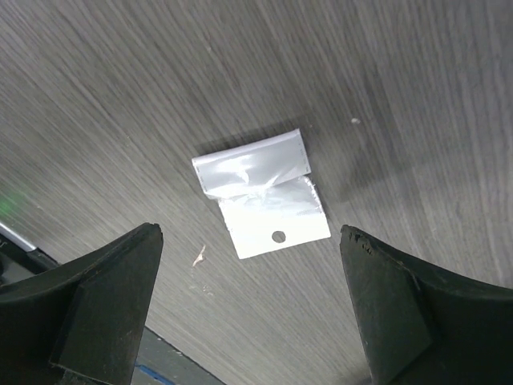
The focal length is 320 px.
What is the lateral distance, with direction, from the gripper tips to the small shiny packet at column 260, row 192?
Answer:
0.005 m to the right
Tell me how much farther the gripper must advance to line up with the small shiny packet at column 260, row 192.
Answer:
0.016 m
